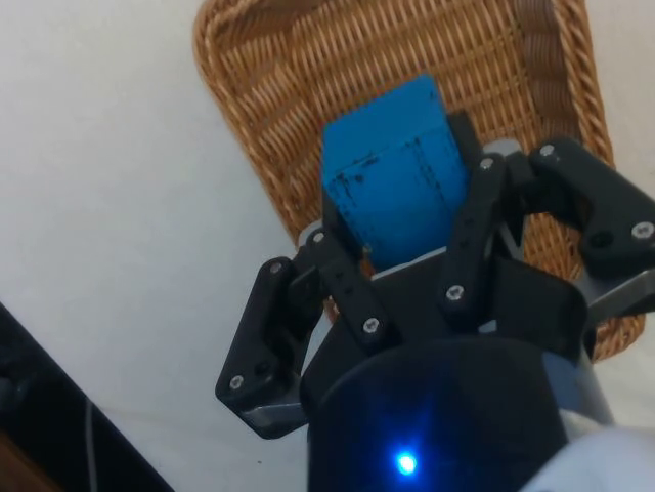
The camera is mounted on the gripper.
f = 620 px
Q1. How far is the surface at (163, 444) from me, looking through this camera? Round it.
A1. 64 cm

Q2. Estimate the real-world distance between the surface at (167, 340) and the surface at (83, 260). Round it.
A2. 10 cm

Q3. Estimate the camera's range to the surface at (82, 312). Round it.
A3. 54 cm

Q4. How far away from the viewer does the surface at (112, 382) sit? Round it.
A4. 59 cm

